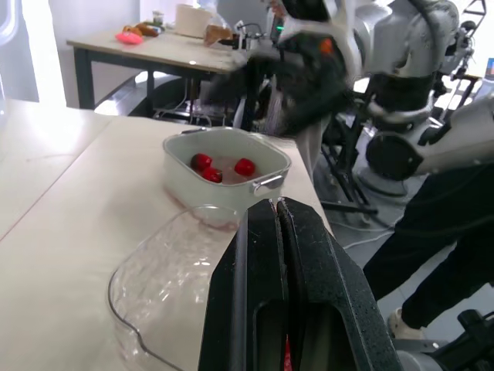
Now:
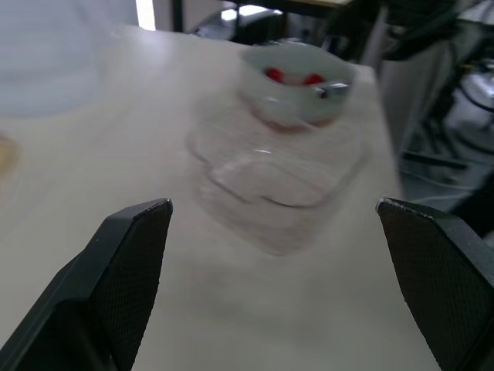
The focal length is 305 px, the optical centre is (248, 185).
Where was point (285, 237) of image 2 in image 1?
out of view
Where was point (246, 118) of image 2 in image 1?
[176, 218]
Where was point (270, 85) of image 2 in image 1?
[203, 184]
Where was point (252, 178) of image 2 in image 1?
[193, 306]
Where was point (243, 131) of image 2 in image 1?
[175, 237]
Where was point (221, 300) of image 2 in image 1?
out of view
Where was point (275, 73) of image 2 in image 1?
[204, 161]
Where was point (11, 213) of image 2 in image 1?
out of view
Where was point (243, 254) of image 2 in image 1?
out of view
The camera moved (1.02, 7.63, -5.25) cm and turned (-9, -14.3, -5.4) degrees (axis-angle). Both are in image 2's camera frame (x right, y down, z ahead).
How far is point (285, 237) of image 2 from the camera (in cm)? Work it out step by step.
Same point in image 1: out of view, so can't triangulate
Depth ~ 30.4 cm
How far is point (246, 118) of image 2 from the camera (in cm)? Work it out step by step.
Same point in image 1: (176, 218)
Lens distortion: small
With the camera's turn undone = (176, 218) rotated by (9, 14.3, 5.4) degrees = (253, 166)
Parallax in y = 166 - 118 = 48 px
Pixels from centre = 166 - 185 = -19 px
Depth = (focal length * move down - pixels from centre * move ahead) / parallax = (305 * 7.63 - (-19) * (-5.25)) / 48 = (2327.15 - 99.75) / 48 = 2227.4 / 48 = 46.4 cm
